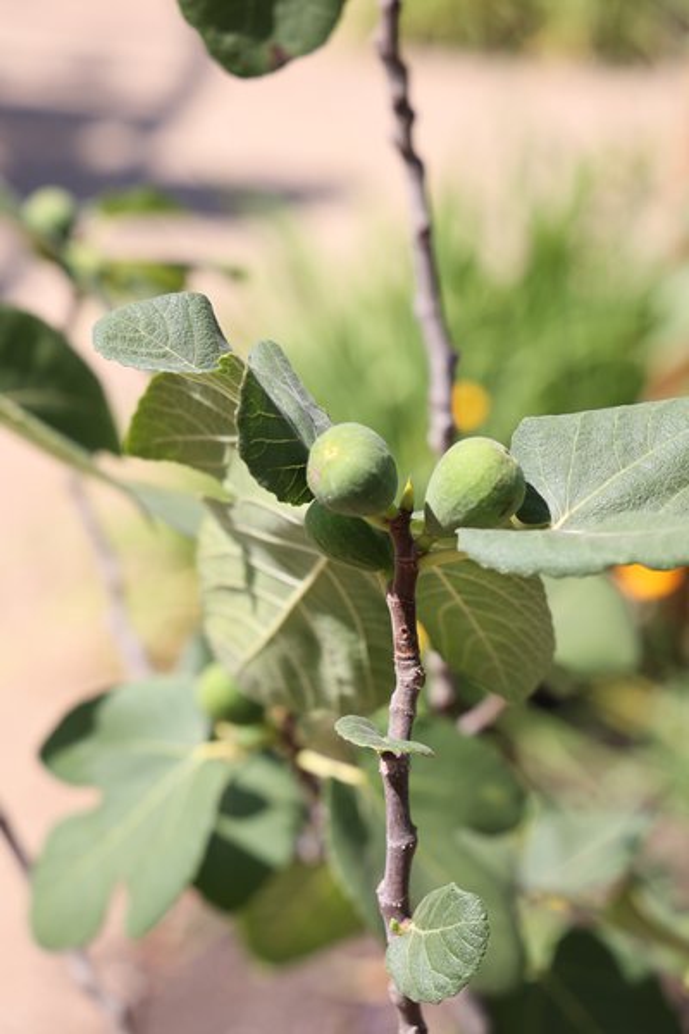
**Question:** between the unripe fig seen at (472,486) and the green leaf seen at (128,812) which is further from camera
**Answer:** green leaf

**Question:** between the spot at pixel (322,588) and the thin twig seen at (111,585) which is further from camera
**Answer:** thin twig seen at (111,585)

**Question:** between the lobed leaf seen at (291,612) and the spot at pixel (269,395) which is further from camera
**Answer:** lobed leaf seen at (291,612)

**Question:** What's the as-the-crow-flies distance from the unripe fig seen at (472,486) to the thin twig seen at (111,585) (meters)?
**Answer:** 0.487

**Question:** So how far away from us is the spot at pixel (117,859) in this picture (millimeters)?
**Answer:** 809

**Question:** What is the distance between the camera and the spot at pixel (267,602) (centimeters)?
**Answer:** 69.2

